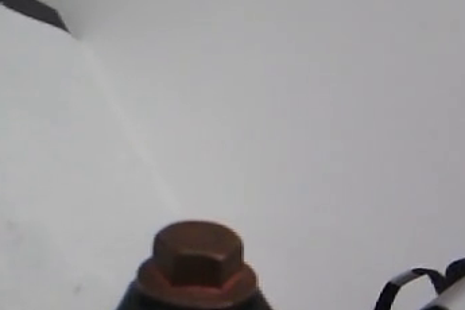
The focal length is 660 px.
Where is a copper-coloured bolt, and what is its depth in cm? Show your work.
Location: (196, 270)
Edge pixels: (143, 265), (245, 265)
Apparent size = 245 − 143 = 102 px
Real size ≈ 1.8 cm
Depth = focal length × real size ÷ apparent size = 660 × 1.8 ÷ 102 = 11.6 cm
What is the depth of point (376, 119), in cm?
72.0
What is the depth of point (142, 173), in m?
0.785
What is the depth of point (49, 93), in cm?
70.2
